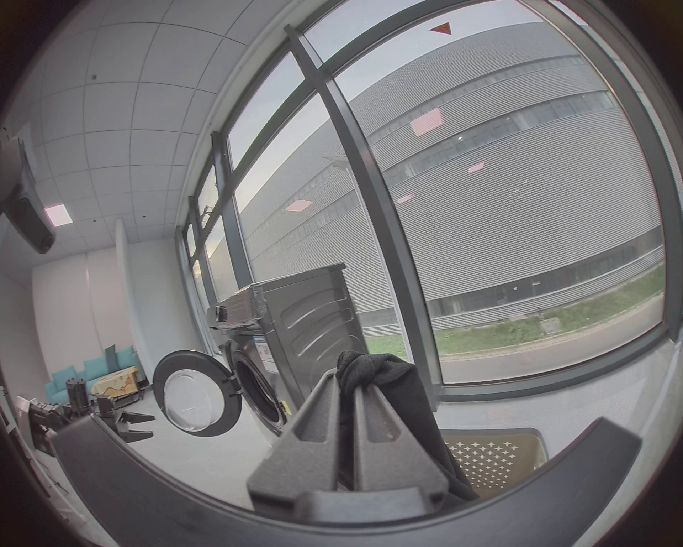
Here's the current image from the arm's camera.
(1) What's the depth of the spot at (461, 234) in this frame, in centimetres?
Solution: About 64.9 centimeters
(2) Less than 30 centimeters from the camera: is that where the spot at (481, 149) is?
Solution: No
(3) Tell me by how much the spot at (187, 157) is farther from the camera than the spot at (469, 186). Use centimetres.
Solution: About 123.0 centimeters
